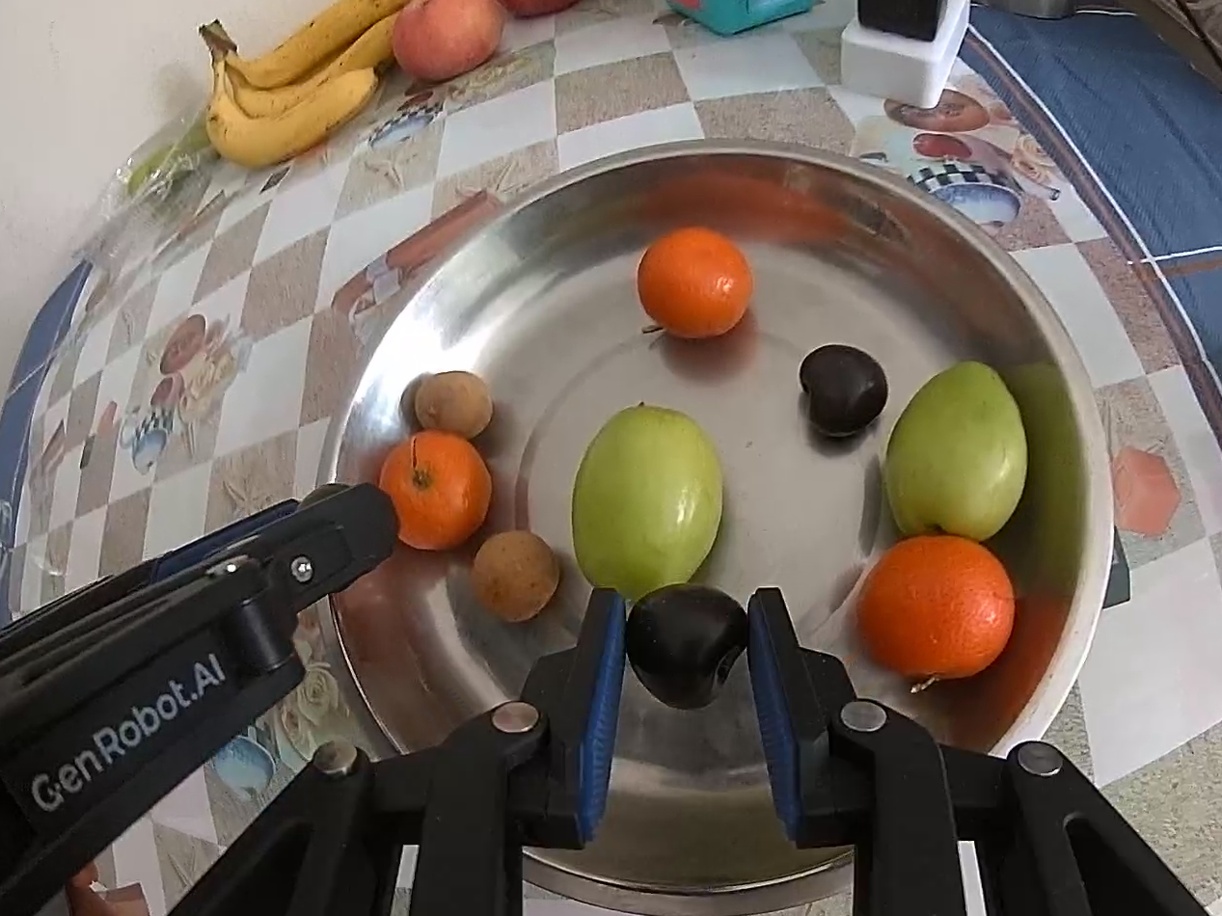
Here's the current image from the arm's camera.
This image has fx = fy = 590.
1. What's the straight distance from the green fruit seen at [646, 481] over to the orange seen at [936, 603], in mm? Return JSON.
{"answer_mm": 73}
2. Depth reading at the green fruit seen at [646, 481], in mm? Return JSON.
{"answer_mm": 141}
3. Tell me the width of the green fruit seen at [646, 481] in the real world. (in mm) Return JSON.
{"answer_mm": 38}
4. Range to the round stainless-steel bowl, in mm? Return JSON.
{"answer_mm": 206}
